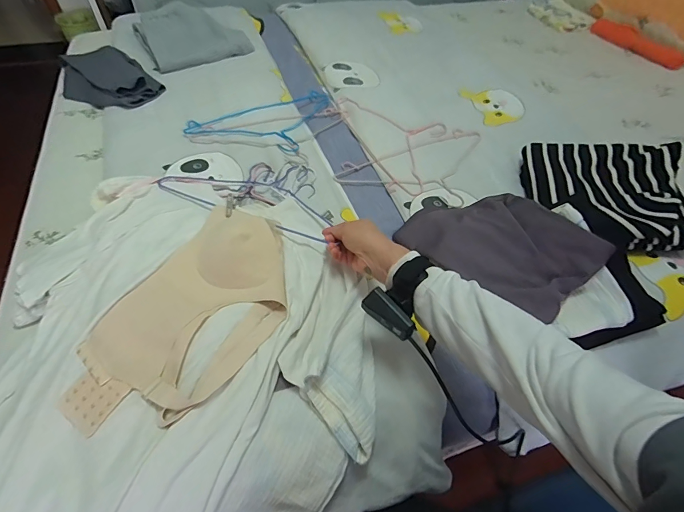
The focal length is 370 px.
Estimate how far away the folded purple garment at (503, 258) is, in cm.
62.7
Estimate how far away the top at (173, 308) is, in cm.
52.7
